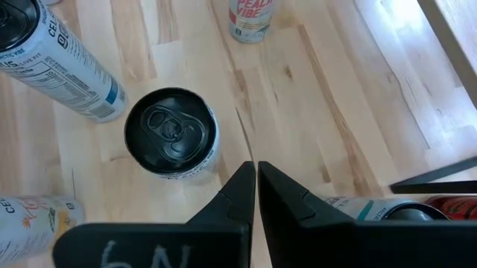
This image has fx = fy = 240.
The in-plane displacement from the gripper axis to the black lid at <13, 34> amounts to 15.7 cm left and 6.0 cm up.
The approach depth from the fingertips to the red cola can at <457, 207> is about 11.4 cm.
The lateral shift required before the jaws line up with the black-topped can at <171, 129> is 5.1 cm left.
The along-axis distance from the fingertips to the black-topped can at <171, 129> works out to 4.4 cm.
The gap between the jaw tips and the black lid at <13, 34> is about 18.3 cm.
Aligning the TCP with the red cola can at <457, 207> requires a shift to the right.
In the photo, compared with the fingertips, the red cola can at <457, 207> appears lower.
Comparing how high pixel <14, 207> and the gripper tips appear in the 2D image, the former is lower.
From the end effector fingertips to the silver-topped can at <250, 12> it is 23.0 cm.
